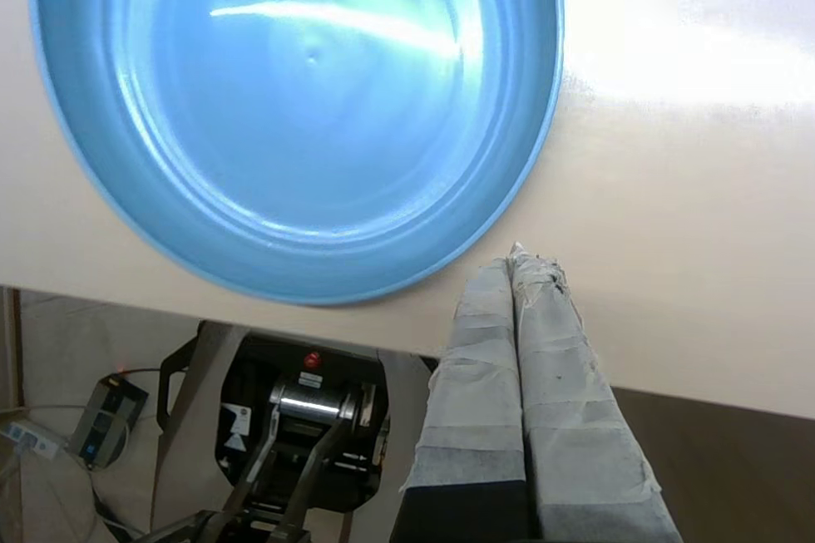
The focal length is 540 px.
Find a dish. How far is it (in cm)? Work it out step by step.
Location: (298, 141)
Edge pixels: (75, 152), (538, 152)
Apparent size = 538 - 75 = 463 px
Actual size ~ 18.2 cm
Depth = focal length * actual size / apparent size = 540 * 18.2 / 463 = 21.2 cm
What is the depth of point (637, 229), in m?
0.240
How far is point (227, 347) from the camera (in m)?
0.985
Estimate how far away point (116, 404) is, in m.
1.241
